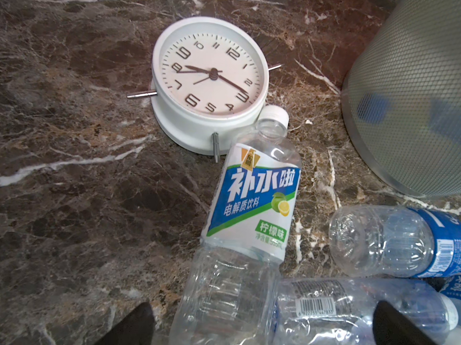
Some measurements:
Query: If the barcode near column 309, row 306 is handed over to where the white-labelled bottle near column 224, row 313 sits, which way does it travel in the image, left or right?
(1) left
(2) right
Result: 1
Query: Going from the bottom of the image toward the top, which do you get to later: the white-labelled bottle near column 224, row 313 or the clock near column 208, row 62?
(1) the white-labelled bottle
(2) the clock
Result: 2
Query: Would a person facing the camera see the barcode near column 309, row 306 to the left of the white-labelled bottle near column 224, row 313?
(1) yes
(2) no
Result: 1
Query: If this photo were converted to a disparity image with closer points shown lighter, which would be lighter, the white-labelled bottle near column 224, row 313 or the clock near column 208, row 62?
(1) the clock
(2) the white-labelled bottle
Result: 2
